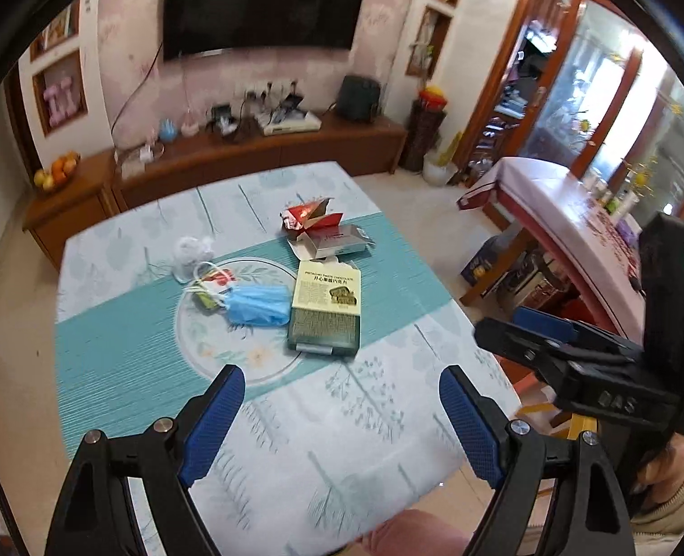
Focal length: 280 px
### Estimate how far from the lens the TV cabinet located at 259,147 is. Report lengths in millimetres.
Approximately 1237 millimetres.

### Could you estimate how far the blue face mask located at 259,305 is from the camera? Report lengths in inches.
Approximately 13.6 inches.

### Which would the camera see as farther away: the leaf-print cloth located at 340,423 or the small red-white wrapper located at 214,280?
The small red-white wrapper.

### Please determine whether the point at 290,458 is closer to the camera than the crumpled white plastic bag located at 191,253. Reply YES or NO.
YES.

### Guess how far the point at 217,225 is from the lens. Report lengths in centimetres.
Approximately 45.6 centimetres.

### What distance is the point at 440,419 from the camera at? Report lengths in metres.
Approximately 0.323 metres.

